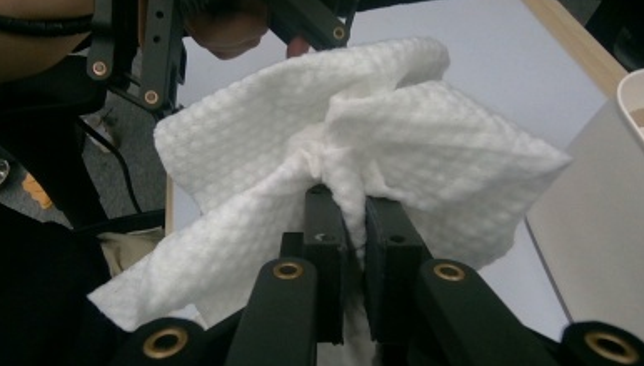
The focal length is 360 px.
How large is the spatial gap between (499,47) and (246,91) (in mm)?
496

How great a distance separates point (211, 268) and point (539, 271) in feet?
1.052

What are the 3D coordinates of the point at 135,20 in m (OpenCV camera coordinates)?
(-0.081, -0.071, 0.155)

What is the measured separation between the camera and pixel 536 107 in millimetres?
428

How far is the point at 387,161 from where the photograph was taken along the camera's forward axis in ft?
0.313

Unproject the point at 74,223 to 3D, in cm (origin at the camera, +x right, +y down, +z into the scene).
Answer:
(-40.1, 6.5, 56.9)

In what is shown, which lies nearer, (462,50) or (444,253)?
(444,253)

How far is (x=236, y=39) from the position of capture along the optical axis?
0.187m

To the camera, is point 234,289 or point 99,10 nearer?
point 234,289

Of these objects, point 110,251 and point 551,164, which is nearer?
point 551,164

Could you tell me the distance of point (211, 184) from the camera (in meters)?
0.120

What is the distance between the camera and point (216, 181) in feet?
0.389

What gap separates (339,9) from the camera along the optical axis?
0.537 ft

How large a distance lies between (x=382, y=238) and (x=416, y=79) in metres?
0.046

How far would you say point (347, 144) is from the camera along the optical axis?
9.5 centimetres

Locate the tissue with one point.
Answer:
(349, 144)

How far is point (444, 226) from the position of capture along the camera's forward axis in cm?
10.0

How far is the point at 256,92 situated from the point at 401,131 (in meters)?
0.039
